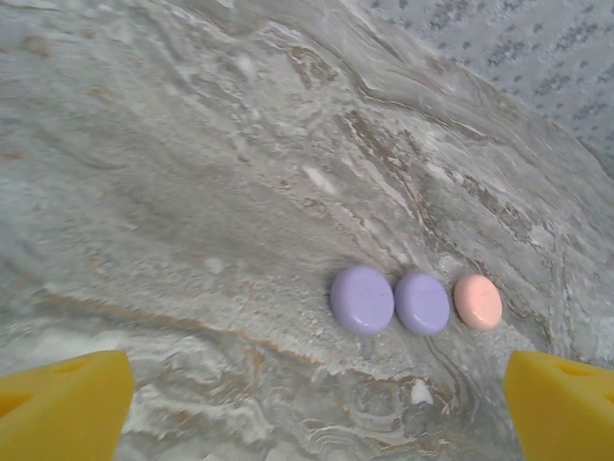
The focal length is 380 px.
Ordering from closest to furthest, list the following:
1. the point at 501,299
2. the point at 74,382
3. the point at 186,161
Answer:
the point at 74,382
the point at 186,161
the point at 501,299

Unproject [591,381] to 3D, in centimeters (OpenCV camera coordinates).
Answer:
(5.3, 2.8, 7.0)

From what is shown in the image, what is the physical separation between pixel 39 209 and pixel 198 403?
13.1 cm

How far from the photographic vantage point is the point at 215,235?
0.239 metres

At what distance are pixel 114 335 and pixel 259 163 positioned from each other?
148 millimetres

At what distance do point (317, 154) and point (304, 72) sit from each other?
0.085 m

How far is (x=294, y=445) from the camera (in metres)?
0.218

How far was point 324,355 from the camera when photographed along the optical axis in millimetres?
249

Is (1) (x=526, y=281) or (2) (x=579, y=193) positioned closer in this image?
(1) (x=526, y=281)

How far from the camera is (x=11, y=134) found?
0.199 meters

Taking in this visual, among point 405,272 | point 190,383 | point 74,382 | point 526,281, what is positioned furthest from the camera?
point 526,281

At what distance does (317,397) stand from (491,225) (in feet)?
0.926

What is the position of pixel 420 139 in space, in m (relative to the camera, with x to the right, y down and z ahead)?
(0.115, -0.097, 0.397)

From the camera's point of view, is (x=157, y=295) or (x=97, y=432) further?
(x=157, y=295)

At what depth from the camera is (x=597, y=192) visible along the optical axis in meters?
0.607

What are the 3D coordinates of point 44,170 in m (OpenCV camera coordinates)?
(-0.144, -0.033, 0.201)

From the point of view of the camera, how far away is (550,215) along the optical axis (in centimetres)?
49.0

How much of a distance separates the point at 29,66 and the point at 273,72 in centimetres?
17.2

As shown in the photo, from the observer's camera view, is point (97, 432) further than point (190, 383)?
No

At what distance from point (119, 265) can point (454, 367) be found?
261 mm

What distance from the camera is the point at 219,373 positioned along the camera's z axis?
21.1 cm

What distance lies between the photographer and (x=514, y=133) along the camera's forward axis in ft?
1.712

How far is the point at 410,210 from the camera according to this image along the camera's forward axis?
0.347 m
